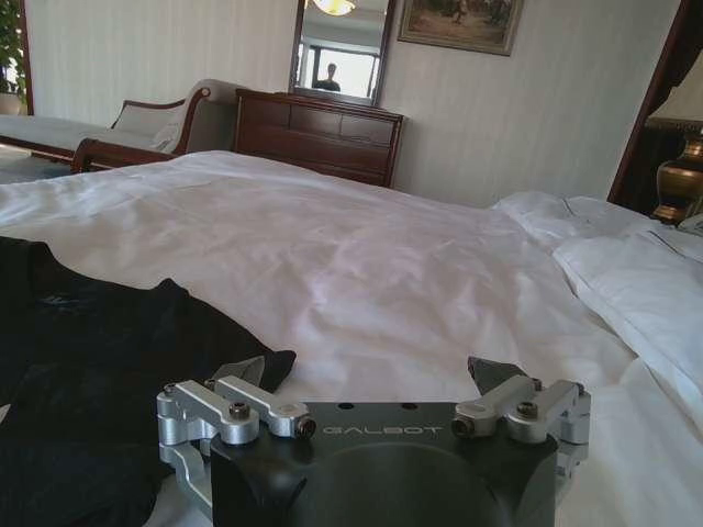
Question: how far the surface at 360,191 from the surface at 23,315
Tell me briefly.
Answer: Roughly 0.95 m.

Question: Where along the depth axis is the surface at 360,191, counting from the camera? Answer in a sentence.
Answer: The depth is 1.25 m.

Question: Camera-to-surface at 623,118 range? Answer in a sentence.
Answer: It's roughly 2.93 m from the lens.

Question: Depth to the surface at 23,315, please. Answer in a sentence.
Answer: Its depth is about 0.40 m.

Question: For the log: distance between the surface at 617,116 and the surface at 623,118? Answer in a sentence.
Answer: The distance is about 0.04 m.

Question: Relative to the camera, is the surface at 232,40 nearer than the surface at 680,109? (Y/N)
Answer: N.

